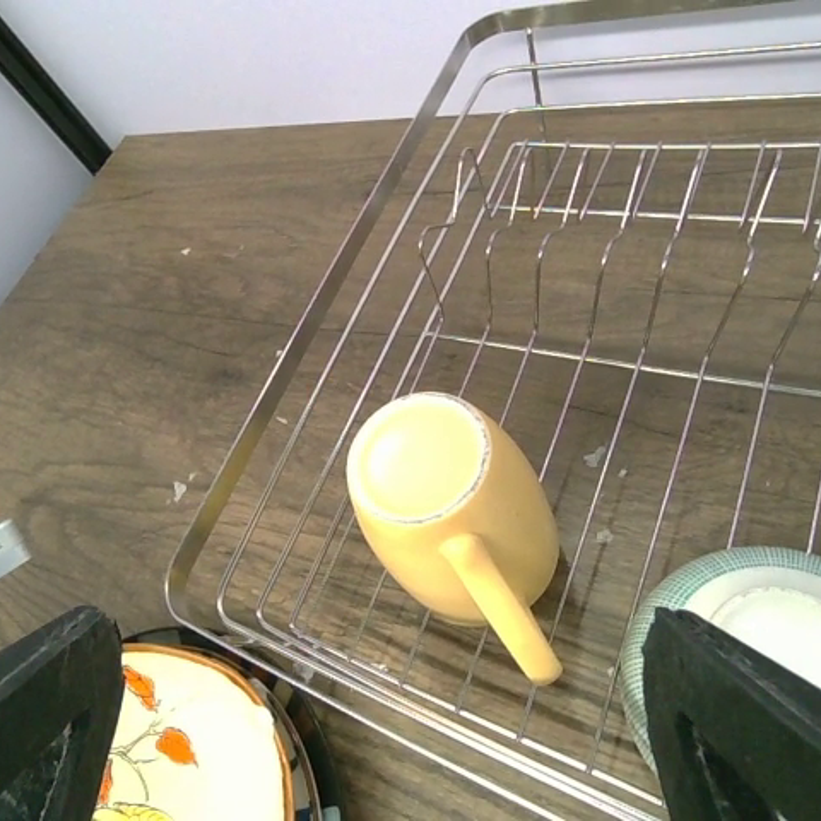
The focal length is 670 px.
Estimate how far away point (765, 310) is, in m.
0.368
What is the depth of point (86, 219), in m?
0.706
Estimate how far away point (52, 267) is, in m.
0.682
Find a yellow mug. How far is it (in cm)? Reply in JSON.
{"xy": [448, 496], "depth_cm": 24.0}
